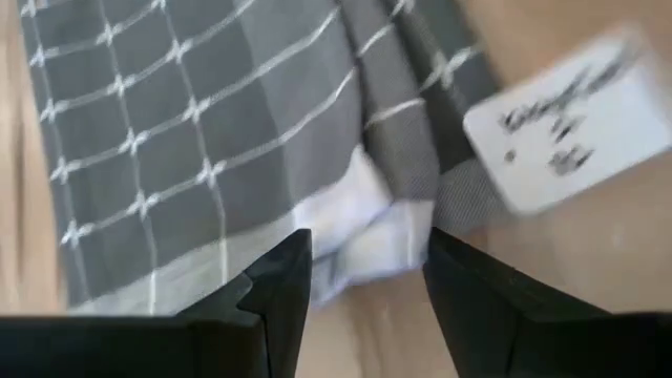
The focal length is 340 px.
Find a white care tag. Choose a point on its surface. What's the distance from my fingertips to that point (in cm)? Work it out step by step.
Where the fingertips would meet: at (368, 248), depth ≈ 10.9 cm
White care tag: at (572, 119), depth ≈ 10.5 cm
Ahead = object depth - fingertip depth = 10.5 - 10.9 = -0.4 cm
Right of the fingertips ≈ 6.4 cm
Down from the fingertips ≈ -4.1 cm
Total distance = √(ahead² + right² + down²) = √((-0.4)² + 6.4² + (-4.1)²) = 7.6 cm
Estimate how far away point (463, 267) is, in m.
0.08
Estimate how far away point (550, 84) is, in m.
0.11
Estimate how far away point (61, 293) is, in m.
0.17
